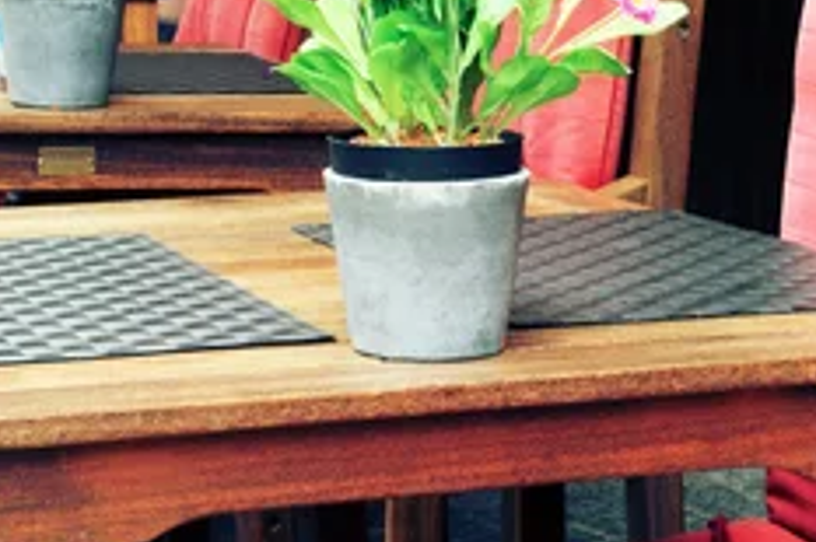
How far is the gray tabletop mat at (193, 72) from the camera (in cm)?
320.7
